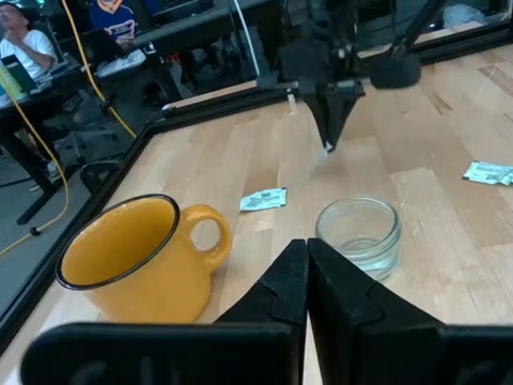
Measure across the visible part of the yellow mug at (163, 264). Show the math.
Real span: about 13.2 cm
Opposite edges: (83, 229), (210, 285)
Span in the image = sqrt((210 - 83)^2 + (285 - 229)^2) = 139 px
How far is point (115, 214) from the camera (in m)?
0.339
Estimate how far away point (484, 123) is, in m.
0.452
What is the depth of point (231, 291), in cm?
34.8
